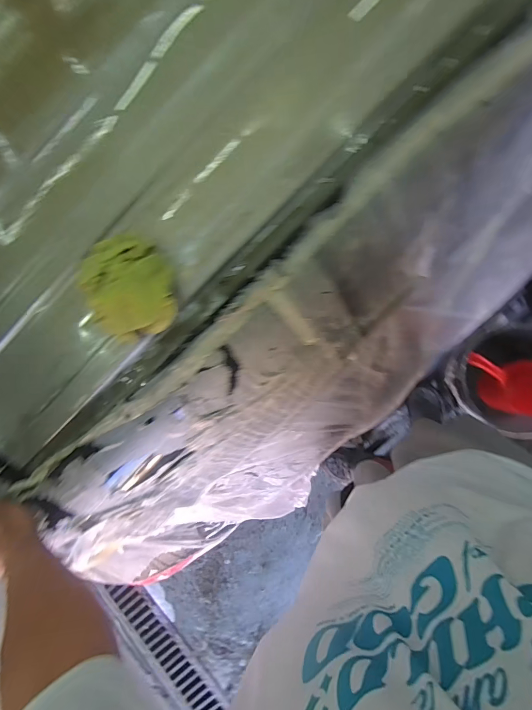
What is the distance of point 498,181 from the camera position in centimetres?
51.7

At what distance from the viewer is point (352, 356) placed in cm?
63.2

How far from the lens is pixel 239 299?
449mm

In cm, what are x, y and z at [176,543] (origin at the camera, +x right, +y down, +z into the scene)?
(-21.0, 44.4, 81.2)

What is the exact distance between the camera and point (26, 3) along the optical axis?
38.48 inches

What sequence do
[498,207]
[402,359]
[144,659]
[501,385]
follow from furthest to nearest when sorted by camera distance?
1. [144,659]
2. [501,385]
3. [402,359]
4. [498,207]

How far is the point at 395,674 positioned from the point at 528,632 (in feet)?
0.239

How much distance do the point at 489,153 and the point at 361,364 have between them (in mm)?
377

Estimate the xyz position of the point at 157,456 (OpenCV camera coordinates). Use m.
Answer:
(-0.159, 0.149, 0.507)

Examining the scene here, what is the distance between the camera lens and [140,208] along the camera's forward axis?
46.9 cm

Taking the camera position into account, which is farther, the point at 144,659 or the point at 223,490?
the point at 144,659

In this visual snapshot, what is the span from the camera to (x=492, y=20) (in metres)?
0.395

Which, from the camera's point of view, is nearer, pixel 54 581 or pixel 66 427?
pixel 54 581

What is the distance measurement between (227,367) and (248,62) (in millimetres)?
407

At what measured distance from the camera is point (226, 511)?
0.749 metres

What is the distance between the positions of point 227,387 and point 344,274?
22.2 cm

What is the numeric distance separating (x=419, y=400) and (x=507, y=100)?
977mm

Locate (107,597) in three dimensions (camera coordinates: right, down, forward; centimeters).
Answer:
(-94.2, 144.1, 205.7)

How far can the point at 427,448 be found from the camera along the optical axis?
72.3cm

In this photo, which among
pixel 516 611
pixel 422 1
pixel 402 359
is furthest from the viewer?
pixel 402 359

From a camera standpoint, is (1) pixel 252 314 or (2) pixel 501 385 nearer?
(1) pixel 252 314

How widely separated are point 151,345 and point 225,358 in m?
0.104

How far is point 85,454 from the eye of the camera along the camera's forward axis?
0.481 meters
